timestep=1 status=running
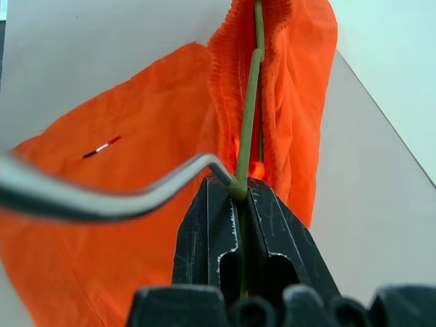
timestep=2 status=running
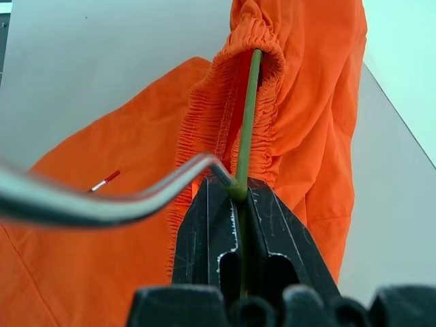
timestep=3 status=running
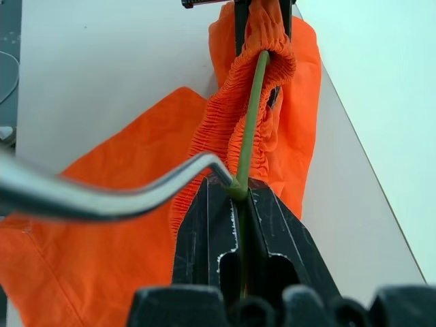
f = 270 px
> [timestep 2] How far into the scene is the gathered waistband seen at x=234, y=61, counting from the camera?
12.5 cm.
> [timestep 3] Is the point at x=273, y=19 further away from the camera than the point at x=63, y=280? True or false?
False.
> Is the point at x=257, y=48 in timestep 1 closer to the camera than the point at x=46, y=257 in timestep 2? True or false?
True.
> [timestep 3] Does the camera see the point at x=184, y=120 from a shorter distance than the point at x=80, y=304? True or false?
False.
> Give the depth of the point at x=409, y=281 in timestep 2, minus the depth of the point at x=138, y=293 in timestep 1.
14.9 cm.
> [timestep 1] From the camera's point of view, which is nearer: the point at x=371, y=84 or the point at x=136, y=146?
The point at x=136, y=146.
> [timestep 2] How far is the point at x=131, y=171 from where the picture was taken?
22.5 cm.
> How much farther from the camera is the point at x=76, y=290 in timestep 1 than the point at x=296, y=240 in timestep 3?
13.1 cm.
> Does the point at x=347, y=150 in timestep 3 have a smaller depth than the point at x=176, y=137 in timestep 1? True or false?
False.
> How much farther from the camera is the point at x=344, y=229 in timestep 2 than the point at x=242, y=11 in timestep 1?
4.8 cm.
